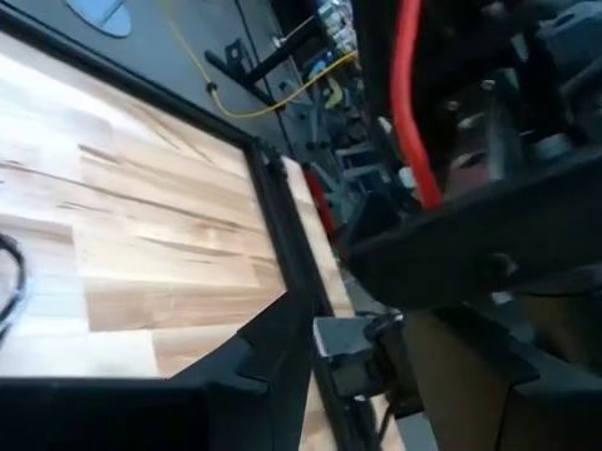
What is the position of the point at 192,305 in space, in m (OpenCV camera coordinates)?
(-0.105, 0.077, 0.394)

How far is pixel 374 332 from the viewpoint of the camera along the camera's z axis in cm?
47.9

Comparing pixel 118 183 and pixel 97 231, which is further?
pixel 118 183

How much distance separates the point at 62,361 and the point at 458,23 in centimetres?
29.8

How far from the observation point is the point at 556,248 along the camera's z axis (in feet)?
0.200

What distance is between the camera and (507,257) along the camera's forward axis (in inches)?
2.55

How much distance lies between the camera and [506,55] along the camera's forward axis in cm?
9.9

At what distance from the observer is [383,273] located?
2.99 inches

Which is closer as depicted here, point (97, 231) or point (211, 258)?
point (97, 231)

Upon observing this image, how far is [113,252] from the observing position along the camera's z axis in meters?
0.347

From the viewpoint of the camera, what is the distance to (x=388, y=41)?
119 mm

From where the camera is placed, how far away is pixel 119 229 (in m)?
0.364

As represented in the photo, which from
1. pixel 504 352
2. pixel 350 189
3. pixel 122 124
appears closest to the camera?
pixel 504 352

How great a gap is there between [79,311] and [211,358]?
0.921 ft

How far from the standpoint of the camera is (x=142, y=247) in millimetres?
375

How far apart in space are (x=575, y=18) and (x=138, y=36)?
2.444 meters

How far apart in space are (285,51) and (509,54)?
306.0 centimetres

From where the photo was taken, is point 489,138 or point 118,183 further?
point 118,183

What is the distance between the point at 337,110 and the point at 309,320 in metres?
3.499

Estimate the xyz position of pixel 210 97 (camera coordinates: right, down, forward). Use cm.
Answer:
(-55.7, -78.7, 250.5)

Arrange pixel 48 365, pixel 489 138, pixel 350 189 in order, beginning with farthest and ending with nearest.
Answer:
pixel 350 189 > pixel 48 365 > pixel 489 138

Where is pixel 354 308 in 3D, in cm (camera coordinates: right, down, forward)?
(8.9, 14.0, 67.8)

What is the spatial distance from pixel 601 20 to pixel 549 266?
8.2 centimetres
